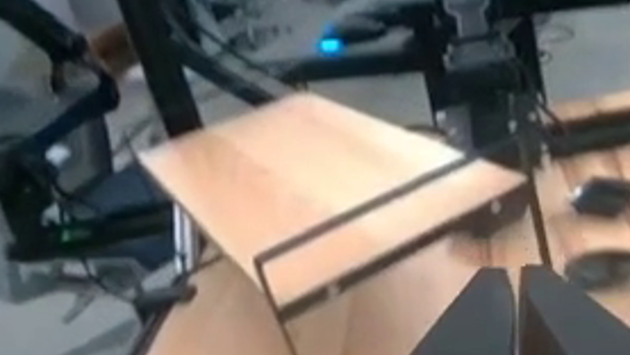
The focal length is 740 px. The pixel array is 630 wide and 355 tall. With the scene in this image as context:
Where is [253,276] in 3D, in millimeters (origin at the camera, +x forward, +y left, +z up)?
(501, 37, -65)

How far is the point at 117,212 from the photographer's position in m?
1.025

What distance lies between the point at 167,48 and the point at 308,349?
1.298 ft

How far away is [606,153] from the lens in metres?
0.829

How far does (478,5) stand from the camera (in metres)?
0.806

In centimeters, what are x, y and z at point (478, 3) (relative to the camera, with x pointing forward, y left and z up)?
(80.4, -18.4, 19.4)

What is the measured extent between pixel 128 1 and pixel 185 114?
0.456ft

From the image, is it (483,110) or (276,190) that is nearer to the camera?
(276,190)

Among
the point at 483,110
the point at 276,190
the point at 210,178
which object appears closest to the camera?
the point at 276,190

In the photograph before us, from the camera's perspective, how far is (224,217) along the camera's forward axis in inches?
23.55

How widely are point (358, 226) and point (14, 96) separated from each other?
0.711 m

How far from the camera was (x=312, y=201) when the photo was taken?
0.580 m

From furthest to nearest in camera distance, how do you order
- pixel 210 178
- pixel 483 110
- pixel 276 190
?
pixel 483 110 > pixel 210 178 > pixel 276 190

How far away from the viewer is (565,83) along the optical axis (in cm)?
336.4

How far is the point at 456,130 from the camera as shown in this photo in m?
0.951

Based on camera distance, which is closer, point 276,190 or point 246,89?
point 276,190

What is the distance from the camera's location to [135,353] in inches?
28.87

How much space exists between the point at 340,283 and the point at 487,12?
1.576ft

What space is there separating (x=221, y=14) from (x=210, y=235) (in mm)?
5127

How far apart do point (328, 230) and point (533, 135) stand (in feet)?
1.488

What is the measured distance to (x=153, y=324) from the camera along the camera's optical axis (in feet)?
2.557

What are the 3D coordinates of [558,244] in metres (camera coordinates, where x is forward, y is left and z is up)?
(0.683, -0.235, -0.065)
